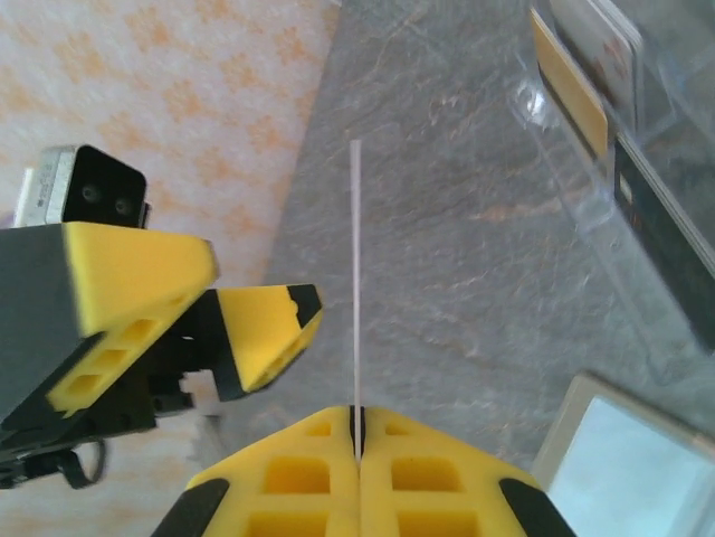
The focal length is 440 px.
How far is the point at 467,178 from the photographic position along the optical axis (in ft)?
1.145

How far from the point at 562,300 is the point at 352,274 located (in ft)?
0.758

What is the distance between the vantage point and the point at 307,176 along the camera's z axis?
58.8cm

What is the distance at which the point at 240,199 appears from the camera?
2.175ft

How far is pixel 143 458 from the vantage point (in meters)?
0.666

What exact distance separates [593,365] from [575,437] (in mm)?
40

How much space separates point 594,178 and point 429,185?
0.485 feet

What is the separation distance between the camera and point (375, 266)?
1.387 feet

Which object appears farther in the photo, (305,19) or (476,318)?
(305,19)

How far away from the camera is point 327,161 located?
1.806ft

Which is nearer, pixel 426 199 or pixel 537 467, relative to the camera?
pixel 537 467

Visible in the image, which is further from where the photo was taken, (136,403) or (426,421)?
(426,421)

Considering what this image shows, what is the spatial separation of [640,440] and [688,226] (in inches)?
4.59

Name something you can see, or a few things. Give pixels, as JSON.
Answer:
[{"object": "white card", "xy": [356, 280]}]

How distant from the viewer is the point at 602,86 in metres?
0.203

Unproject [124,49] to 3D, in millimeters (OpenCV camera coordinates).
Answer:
(-305, -276, 556)

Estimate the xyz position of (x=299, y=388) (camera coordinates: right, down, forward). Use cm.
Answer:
(-7.0, 13.9, 49.0)

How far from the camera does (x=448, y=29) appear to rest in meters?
0.409
